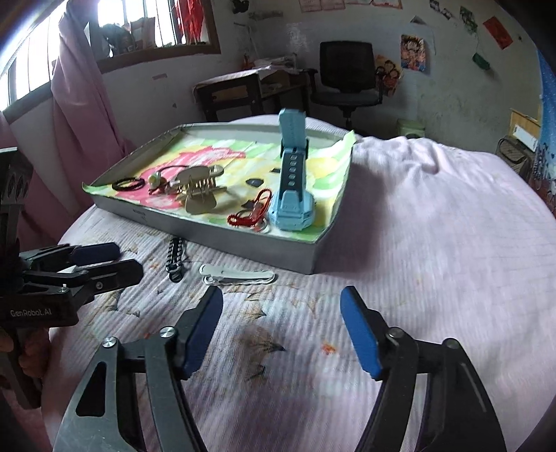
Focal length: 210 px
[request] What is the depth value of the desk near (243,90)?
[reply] Approximately 899 mm
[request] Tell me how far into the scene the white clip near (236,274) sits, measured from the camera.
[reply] Approximately 160 mm
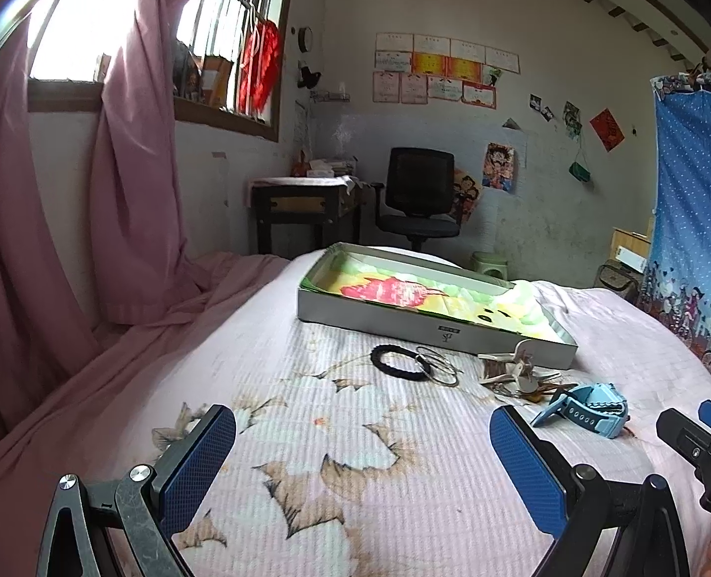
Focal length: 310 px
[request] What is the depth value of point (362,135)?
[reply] Approximately 2115 mm
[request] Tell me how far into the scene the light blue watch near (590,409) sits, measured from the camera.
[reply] Approximately 183 mm
